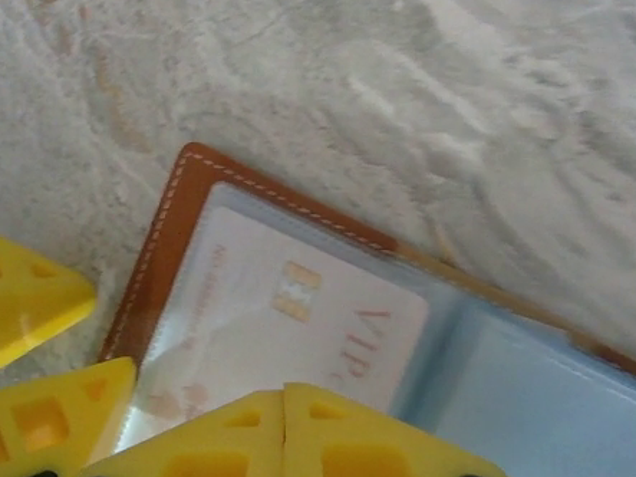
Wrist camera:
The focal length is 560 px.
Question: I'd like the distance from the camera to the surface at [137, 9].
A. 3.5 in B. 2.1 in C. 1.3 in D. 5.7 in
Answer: D

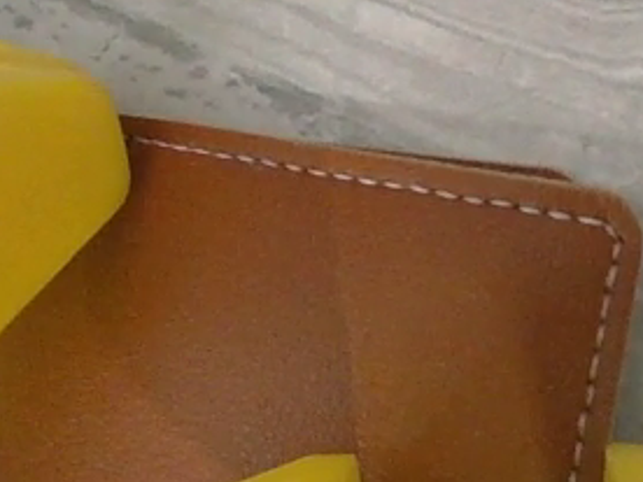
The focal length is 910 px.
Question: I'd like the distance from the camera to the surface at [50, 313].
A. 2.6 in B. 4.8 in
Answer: B

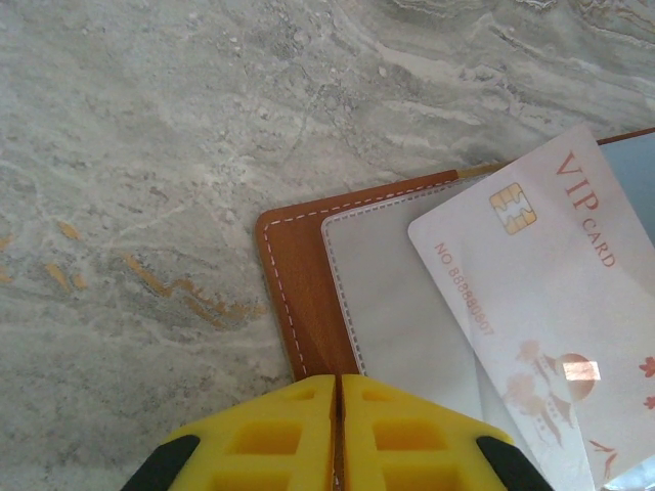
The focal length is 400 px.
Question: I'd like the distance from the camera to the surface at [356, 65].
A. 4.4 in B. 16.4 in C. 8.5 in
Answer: A

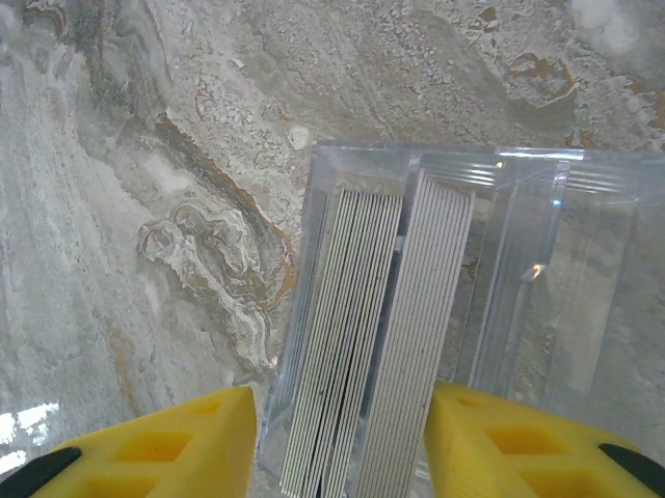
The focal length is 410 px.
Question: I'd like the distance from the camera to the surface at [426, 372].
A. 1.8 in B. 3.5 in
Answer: B

